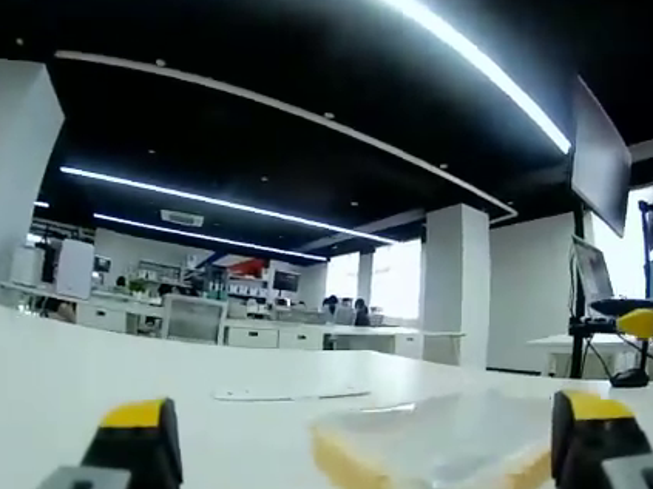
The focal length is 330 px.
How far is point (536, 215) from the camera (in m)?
4.99
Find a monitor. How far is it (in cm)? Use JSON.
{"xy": [602, 158], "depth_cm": 77.6}
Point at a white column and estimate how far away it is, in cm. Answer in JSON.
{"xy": [457, 235], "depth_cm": 460.7}
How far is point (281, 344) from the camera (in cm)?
246.1
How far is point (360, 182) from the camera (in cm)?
444.0
